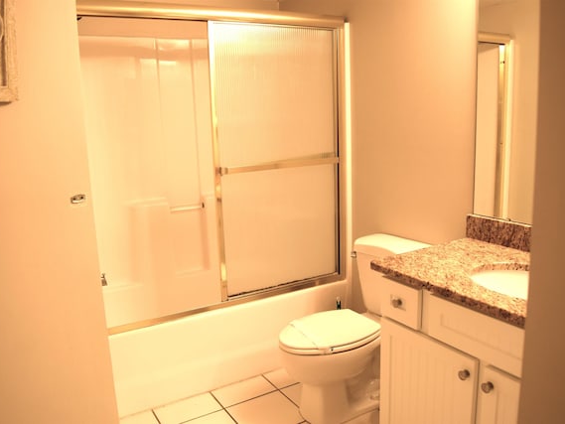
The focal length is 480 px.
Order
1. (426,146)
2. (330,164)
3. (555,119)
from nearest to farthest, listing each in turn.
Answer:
1. (555,119)
2. (426,146)
3. (330,164)

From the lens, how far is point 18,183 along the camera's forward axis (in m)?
1.65

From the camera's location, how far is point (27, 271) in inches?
66.9

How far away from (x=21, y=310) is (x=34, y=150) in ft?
1.88

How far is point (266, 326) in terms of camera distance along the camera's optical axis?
9.05 feet

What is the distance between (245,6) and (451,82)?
5.00ft

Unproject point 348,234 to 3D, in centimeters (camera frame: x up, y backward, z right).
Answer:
(-14, -297, 40)

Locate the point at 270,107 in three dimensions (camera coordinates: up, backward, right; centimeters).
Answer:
(58, -267, -7)

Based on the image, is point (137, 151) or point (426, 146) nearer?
point (426, 146)

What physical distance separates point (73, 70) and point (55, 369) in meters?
1.12

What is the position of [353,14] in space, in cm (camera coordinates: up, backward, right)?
(111, -270, 40)

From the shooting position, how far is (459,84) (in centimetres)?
215

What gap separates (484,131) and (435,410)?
1.16m

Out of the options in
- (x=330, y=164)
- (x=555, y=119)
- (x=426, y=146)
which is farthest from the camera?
(x=330, y=164)

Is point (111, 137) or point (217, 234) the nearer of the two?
point (217, 234)

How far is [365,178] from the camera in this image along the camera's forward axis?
2.79m

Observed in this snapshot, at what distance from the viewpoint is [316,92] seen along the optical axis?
2.80 metres

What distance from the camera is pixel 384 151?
8.59 feet

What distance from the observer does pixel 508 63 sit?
1.92 metres

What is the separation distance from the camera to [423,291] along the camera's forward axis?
1.62 m

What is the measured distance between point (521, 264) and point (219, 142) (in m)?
1.52

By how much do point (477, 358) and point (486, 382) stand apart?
0.07m
